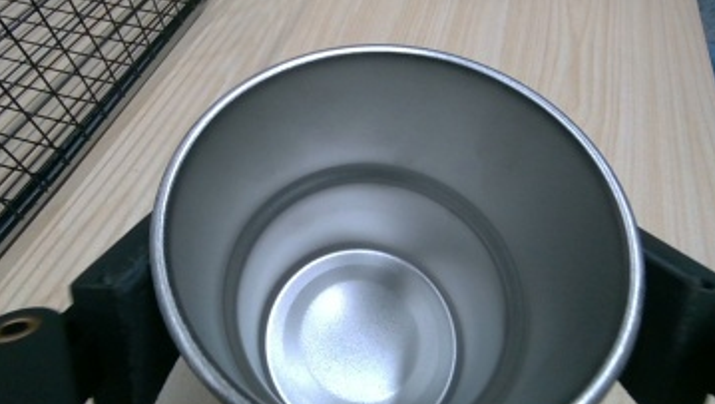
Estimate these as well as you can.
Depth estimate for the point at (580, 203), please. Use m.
approx. 0.075 m

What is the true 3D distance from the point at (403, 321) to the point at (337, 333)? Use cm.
approx. 1.6 cm

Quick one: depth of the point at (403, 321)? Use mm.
approx. 106 mm

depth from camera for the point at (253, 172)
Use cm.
approx. 8.6 cm

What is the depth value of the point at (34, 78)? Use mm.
approx. 190 mm

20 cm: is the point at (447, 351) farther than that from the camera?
no

